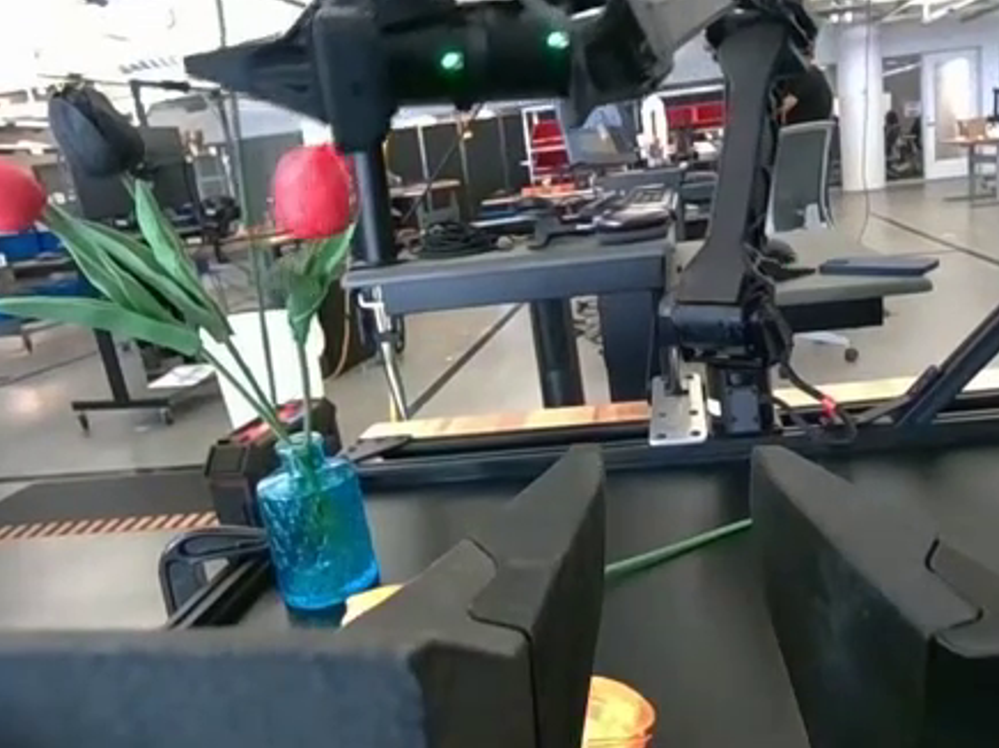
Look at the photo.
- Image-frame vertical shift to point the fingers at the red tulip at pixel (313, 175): Up.
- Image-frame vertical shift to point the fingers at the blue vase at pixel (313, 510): Down.
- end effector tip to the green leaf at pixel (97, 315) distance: 0.412 meters.
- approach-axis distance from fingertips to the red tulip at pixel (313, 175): 0.269 meters.
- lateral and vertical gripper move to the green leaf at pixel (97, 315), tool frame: Left: 0.291 meters, down: 0.065 meters.
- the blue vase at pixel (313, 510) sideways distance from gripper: Left: 0.201 meters.
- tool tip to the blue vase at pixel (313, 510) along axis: 0.308 meters.
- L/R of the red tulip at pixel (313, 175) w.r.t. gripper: Left.
